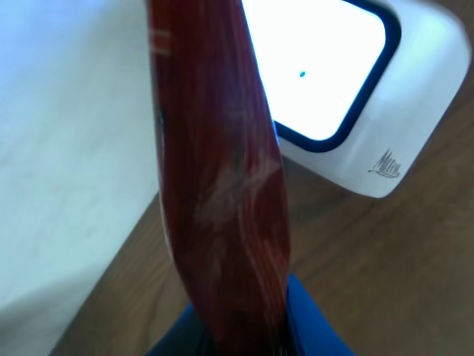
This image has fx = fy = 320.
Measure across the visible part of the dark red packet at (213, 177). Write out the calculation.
True span: about 2.6 cm
Opposite edges: (160, 181), (282, 172)
Span in the image = sqrt((282 - 160)^2 + (181 - 172)^2) = 122 px
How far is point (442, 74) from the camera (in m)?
0.14
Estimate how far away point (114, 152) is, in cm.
25.0
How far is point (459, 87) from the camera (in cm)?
18.1
